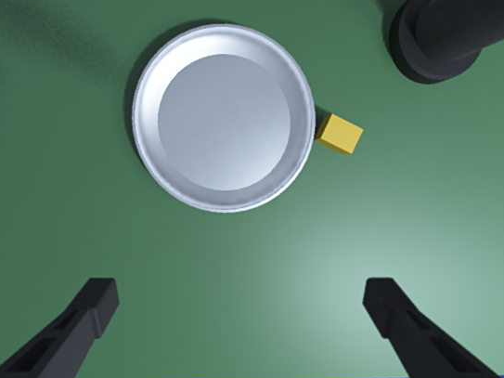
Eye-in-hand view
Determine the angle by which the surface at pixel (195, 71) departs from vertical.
around 90°
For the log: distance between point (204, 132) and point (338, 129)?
around 13.1 centimeters
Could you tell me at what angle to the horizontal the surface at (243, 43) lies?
around 30°
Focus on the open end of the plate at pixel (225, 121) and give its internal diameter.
around 16.9 centimeters
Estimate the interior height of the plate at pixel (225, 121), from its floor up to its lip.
around 1.5 centimeters
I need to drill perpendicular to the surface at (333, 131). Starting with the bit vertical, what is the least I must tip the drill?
around 0°
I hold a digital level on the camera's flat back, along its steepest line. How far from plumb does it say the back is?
around 81°
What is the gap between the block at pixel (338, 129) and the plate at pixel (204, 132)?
around 0.6 centimeters
